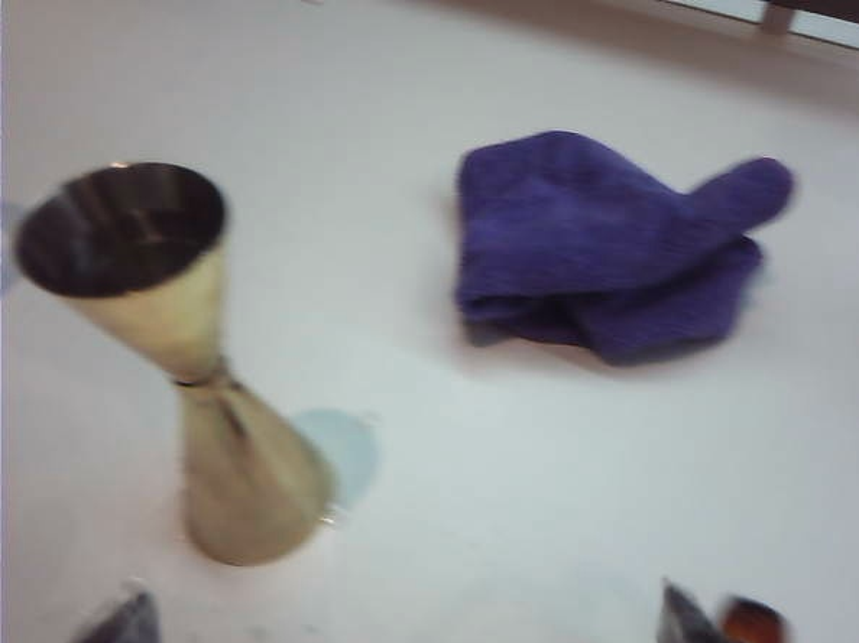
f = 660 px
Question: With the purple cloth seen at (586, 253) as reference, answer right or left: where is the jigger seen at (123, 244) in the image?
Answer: Left

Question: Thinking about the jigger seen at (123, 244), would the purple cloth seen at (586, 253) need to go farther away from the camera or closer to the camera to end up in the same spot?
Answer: Closer

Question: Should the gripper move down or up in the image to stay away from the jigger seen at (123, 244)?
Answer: Down

